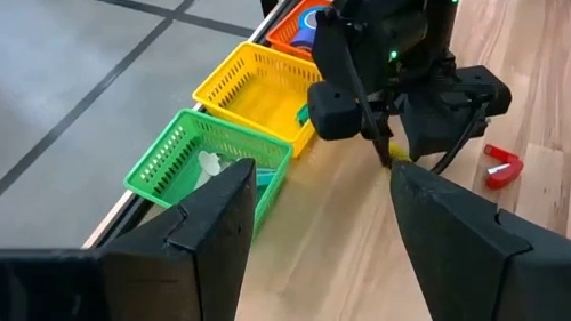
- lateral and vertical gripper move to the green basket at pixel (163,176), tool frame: 16 centimetres left, 15 centimetres down
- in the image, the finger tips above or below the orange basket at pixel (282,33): Below
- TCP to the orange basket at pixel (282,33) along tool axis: 43 centimetres
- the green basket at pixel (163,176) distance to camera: 43 centimetres
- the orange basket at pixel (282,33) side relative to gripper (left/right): Left
